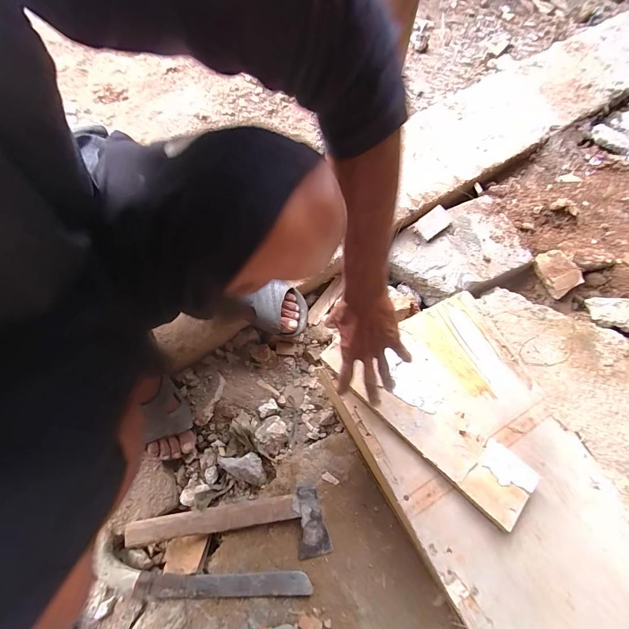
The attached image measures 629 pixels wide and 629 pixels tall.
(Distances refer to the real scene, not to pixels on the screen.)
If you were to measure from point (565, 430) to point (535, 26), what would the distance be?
1.440 metres

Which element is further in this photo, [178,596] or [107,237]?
[178,596]

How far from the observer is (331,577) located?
512 millimetres

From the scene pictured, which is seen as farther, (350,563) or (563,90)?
(563,90)

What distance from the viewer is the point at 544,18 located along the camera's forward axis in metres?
1.188

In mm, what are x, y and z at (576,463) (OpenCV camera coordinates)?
(455, 258, 550)

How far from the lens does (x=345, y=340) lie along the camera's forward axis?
17.77 inches

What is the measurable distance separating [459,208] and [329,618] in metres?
0.837

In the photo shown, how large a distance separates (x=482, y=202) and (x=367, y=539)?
75.3cm

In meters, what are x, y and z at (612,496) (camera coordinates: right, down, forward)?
(0.508, 0.310, 0.538)

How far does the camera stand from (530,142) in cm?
81.4

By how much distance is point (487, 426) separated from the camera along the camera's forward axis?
544 millimetres

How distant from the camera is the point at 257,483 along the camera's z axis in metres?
0.578

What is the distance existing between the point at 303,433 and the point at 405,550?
254mm

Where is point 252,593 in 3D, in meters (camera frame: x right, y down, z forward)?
(-0.098, 0.436, 0.495)

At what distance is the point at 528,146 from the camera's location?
31.69 inches

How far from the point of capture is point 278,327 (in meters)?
0.593

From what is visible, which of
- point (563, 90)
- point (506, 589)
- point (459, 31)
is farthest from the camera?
point (459, 31)

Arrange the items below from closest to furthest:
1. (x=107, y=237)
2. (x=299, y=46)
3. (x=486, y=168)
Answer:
(x=299, y=46) < (x=107, y=237) < (x=486, y=168)

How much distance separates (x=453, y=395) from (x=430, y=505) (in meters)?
0.183

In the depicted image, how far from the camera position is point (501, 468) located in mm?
498

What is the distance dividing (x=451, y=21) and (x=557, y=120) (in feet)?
2.057
